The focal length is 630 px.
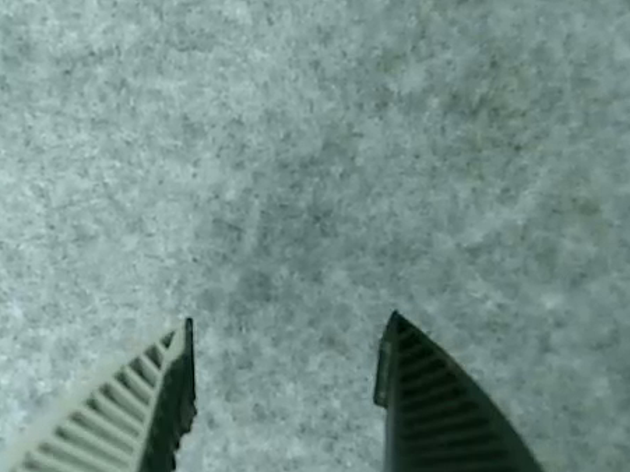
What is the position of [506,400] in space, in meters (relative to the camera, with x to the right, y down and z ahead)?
(0.039, 0.034, 0.135)

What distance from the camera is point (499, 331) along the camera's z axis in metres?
0.13

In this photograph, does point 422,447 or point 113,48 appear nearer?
point 422,447

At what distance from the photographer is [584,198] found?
130 millimetres

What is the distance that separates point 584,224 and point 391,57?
5.0 centimetres

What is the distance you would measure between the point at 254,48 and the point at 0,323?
0.07 m

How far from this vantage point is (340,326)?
0.13 metres

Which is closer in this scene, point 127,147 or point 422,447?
point 422,447

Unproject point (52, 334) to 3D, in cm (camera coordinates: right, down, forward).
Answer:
(-5.3, 2.0, 12.4)

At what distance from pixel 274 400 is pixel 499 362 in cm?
4.6

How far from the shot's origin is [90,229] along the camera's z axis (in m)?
0.12

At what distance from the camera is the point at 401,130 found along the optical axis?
124mm

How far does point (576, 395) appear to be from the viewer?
136 millimetres

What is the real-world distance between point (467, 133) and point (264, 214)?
0.04 meters

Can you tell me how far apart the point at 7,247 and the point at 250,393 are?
0.06m

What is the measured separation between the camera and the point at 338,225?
126 mm

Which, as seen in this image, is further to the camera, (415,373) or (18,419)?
(18,419)

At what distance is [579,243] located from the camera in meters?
0.13

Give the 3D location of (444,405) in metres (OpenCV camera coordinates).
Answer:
(0.019, 0.025, 0.097)

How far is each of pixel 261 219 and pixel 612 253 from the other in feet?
0.23

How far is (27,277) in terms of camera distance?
0.12 m
